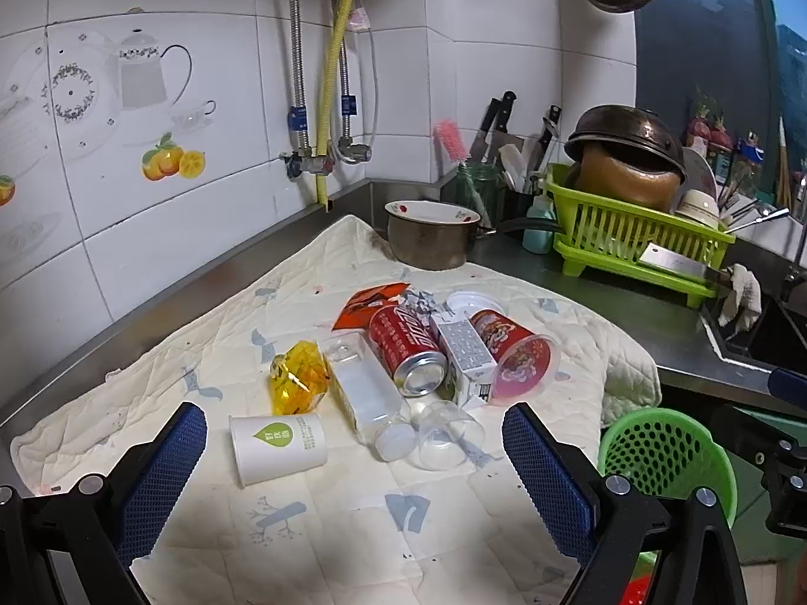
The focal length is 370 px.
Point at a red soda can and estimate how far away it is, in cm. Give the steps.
Location: (409, 351)
Edges: (384, 364), (430, 334)
Size in pixels = sqrt((430 - 384)^2 + (364 - 334)^2) = 55 px
Real size: about 6.1 cm
Depth = focal length * real size / size in pixels = 370 * 6.1 / 55 = 41.0 cm
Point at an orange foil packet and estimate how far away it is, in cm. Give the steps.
Location: (366, 303)
Edges: (336, 330), (396, 282)
Size in pixels = sqrt((396 - 336)^2 + (330 - 282)^2) = 77 px
Real size: about 11.0 cm
Depth = focal length * real size / size in pixels = 370 * 11.0 / 77 = 52.9 cm
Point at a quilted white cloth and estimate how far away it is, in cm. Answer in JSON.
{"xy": [358, 573], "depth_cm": 24.4}
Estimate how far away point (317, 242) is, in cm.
67.8
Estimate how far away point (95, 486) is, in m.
0.063
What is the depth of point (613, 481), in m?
0.064
